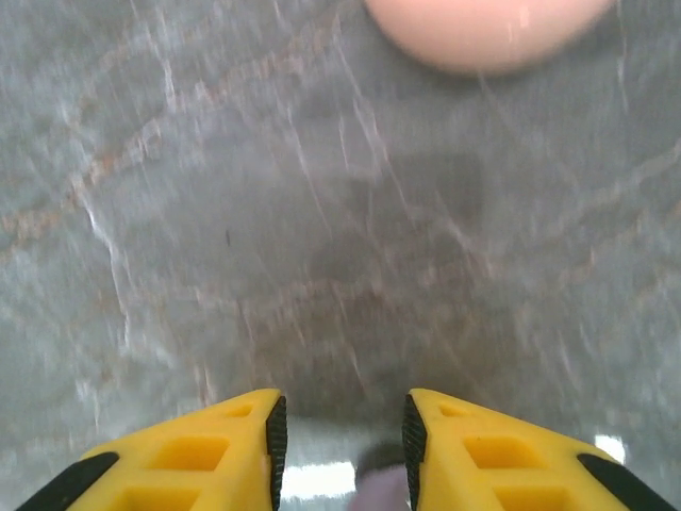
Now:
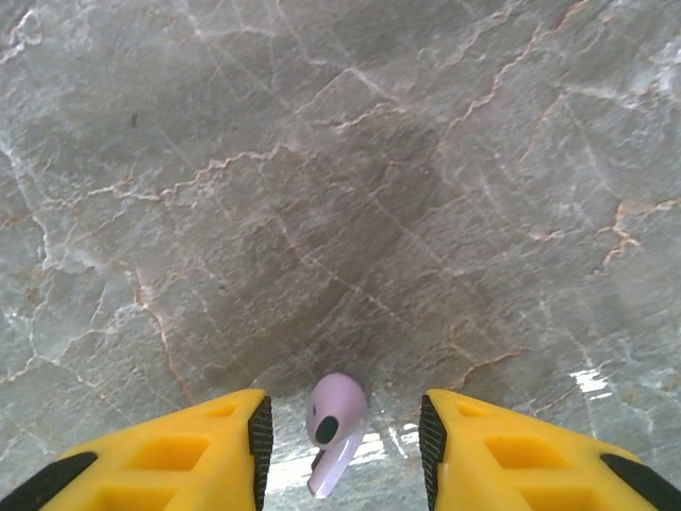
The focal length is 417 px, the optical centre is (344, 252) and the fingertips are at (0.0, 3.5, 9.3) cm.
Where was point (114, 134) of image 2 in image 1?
[208, 243]
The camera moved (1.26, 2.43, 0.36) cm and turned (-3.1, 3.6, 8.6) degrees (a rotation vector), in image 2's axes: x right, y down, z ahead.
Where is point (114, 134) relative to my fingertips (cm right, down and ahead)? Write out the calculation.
In image 1: (208, 243)
Lens distortion: small
With the camera's turn undone = (208, 243) rotated by (3.1, -3.6, -8.6) degrees = (177, 243)
Disparity in y = 243 - 134 = 109 px
Pixels from centre = 243 - 252 = -9 px
Depth = (focal length * move down - pixels from centre * move ahead) / disparity = (417 * 2.43 - (-9) * 0.36) / 109 = (1013.31 - (-3.24)) / 109 = 1016.55 / 109 = 9.3 cm
Right of the camera = (x - centre x) * depth / focal length = (114 - 344) * 9.3 / 417 = -5.1 cm
Down from the camera = (y - centre y) * depth / focal length = (134 - 252) * 9.3 / 417 = -2.6 cm
From the fingertips = (right, down, depth) - fingertips = (-5.1, -2.6, 9.3) - (0.0, 3.5, 9.3) = (-5.1, -6.1, 0.0) cm
Would closing now pinch that exact spot? no
